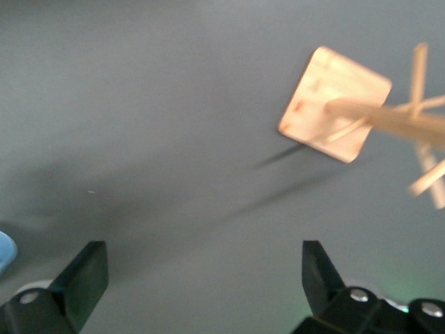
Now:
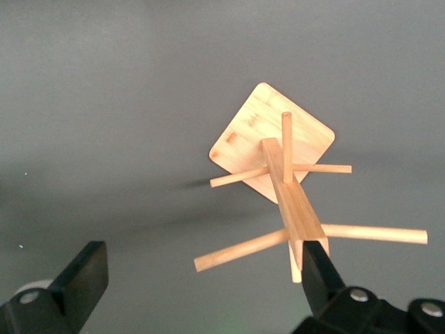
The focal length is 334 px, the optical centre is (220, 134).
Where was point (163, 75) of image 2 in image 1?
[221, 58]
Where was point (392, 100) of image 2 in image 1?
[433, 41]
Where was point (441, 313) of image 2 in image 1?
on the gripper
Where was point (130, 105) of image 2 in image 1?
[192, 96]
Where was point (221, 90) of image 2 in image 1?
[280, 63]
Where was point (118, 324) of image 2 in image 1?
[213, 324]
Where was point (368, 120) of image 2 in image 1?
hidden
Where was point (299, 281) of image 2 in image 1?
out of view
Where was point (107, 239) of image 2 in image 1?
[189, 240]
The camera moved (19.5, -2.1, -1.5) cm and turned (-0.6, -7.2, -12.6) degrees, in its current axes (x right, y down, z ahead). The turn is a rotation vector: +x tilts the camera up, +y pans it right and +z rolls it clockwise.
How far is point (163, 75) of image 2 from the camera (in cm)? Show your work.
Match in image 1: (221, 58)
Lens distortion: small
With the camera's turn undone = (221, 58) rotated by (0.6, 7.2, 12.6) degrees = (280, 60)
Parallax in x = 280 − 163 = 117 px
Pixels from centre = 280 − 220 = 60 px
Depth = (focal length × move right − pixels from centre × move ahead) / parallax = (334 × 19.5 − 60 × (-1.5)) / 117 = (6513 − (-90)) / 117 = 6603 / 117 = 56.4 cm
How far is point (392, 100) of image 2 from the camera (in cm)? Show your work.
Match in image 1: (433, 41)
Lens distortion: small
With the camera's turn undone = (433, 41) rotated by (0.6, 7.2, 12.6) degrees = (516, 86)
Parallax in x = 516 − 392 = 124 px
Pixels from centre = 516 − 220 = 296 px
Depth = (focal length × move right − pixels from centre × move ahead) / parallax = (334 × 19.5 − 296 × (-1.5)) / 124 = (6513 − (-444)) / 124 = 6957 / 124 = 56.1 cm
